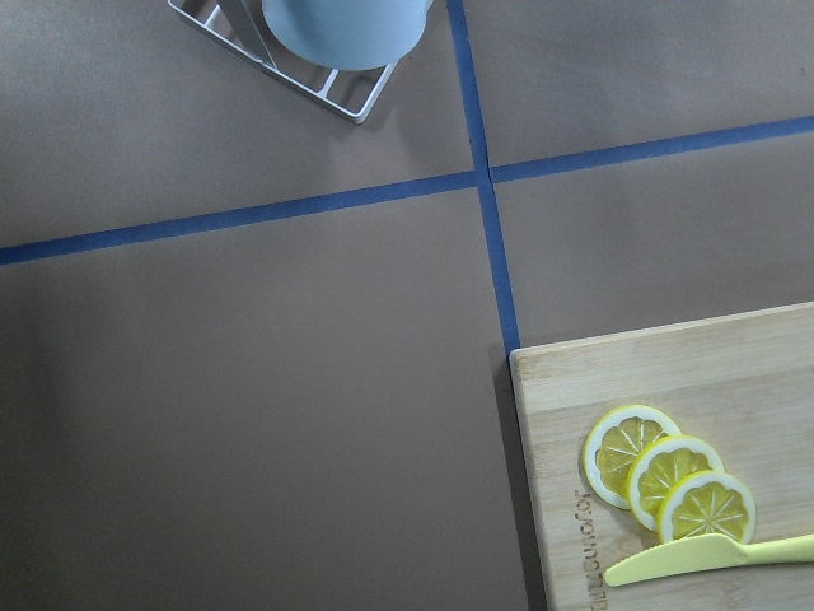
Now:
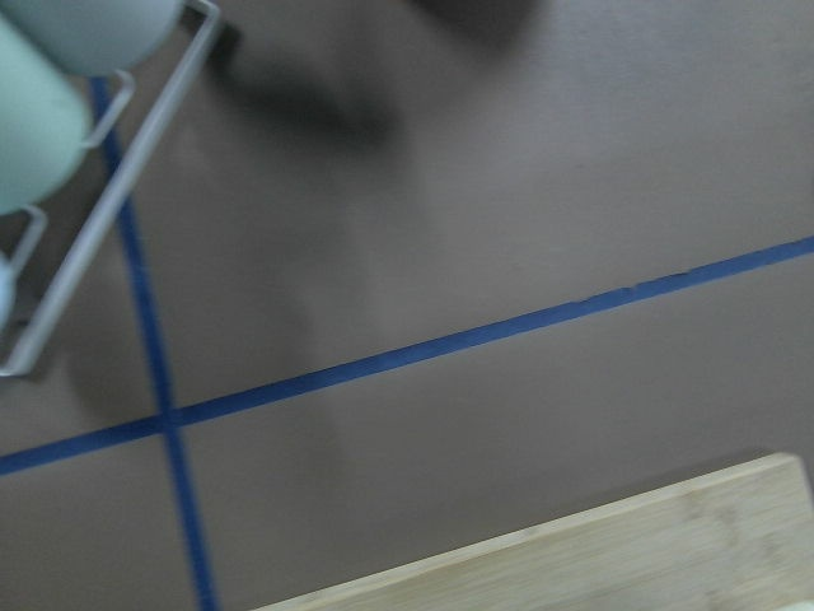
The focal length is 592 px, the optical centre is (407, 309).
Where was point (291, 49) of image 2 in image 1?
out of view
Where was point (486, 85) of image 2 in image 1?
out of view
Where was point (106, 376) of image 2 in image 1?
[431, 132]
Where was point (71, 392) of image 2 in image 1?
[401, 143]
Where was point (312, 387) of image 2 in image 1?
[605, 161]
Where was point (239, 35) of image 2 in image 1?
out of view
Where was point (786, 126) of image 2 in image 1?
out of view
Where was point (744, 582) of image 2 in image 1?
out of view
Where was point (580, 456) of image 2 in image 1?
out of view
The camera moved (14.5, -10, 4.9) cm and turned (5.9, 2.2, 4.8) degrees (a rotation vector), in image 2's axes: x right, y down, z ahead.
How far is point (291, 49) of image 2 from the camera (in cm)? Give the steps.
Match in image 1: out of view, so can't triangulate
Depth by eye ≈ 33.0 cm
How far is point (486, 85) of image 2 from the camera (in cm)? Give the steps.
Match in image 1: out of view, so can't triangulate
Depth by eye ≈ 33.9 cm
